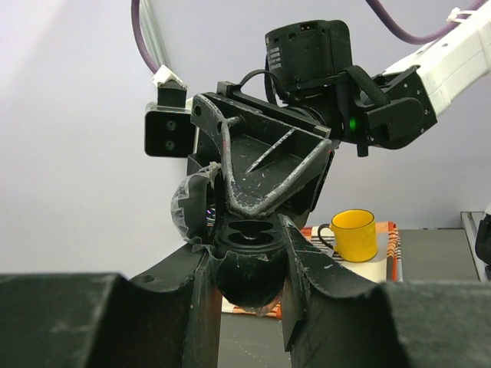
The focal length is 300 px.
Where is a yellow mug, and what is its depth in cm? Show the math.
Position in the image: (351, 226)
Edge pixels: (351, 209), (355, 261)
Apparent size = √((355 − 351)² + (261 − 209)²) = 52 px
Physical size ≈ 11.5 cm
Depth = focal length × physical size ÷ apparent size = 300 × 11.5 ÷ 52 = 66.3 cm
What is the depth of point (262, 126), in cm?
18.7
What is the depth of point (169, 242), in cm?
90.4
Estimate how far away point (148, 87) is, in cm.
87.5
